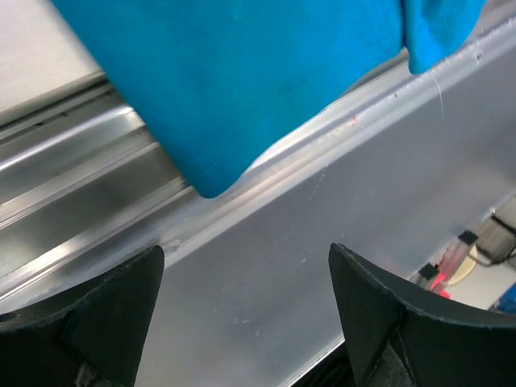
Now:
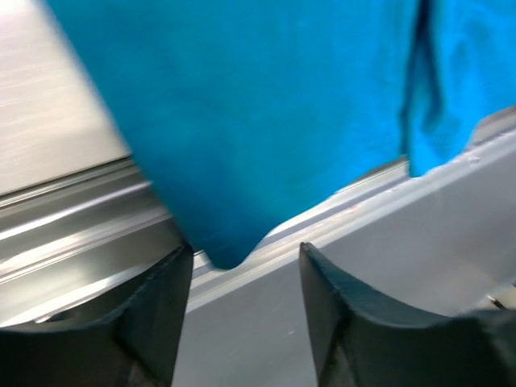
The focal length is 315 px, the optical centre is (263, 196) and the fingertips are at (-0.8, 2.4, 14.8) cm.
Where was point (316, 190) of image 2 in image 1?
[313, 98]
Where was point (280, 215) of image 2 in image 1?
[278, 130]
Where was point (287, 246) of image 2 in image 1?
[290, 167]
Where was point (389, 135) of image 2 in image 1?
[387, 26]
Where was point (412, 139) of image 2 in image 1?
[413, 26]
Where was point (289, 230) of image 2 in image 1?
[290, 149]
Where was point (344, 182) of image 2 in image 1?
[342, 88]
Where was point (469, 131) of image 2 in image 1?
[475, 14]
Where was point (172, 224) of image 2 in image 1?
[161, 153]
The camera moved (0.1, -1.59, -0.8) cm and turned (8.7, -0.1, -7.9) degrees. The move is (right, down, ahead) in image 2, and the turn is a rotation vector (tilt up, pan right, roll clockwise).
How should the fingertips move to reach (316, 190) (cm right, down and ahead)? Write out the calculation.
Same point in image 1: (313, 98)
Lens distortion: small
Corrected for the turn = (313, 98) rotated by (-8.7, 0.1, 7.9) degrees = (321, 156)
Parallax in y = 156 - 190 = -34 px
Pixels from centre = 156 - 196 = -40 px
Depth = (focal length · move down - pixels from centre · move ahead) / parallax = (315 · (-1.59) - (-40) · (-0.8)) / (-34) = (-500.85 - 32) / (-34) = -532.85 / (-34) = 15.7 cm
Right of the camera = (x - centre x) · depth / focal length = (316 - 263) · 15.7 / 315 = 2.6 cm
Down from the camera = (y - centre y) · depth / focal length = (190 - 196) · 15.7 / 315 = -0.3 cm
Offset = (right, down, depth) - fingertips = (2.6, -0.3, 15.7) - (-0.8, 2.4, 14.8) = (3.4, -2.7, 0.9) cm
Between the fingers? no
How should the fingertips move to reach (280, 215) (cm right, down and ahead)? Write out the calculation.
Same point in image 1: (278, 130)
Lens distortion: small
Corrected for the turn = (278, 130) rotated by (-8.7, 0.1, 7.9) degrees = (284, 181)
Parallax in y = 181 - 215 = -34 px
Pixels from centre = 181 - 196 = -15 px
Depth = (focal length · move down - pixels from centre · move ahead) / parallax = (315 · (-1.59) - (-15) · (-0.8)) / (-34) = (-500.85 - 12) / (-34) = -512.85 / (-34) = 15.1 cm
Right of the camera = (x - centre x) · depth / focal length = (280 - 263) · 15.1 / 315 = 0.8 cm
Down from the camera = (y - centre y) · depth / focal length = (215 - 196) · 15.1 / 315 = 0.9 cm
Offset = (right, down, depth) - fingertips = (0.8, 0.9, 15.1) - (-0.8, 2.4, 14.8) = (1.6, -1.5, 0.3) cm
Between the fingers? maybe
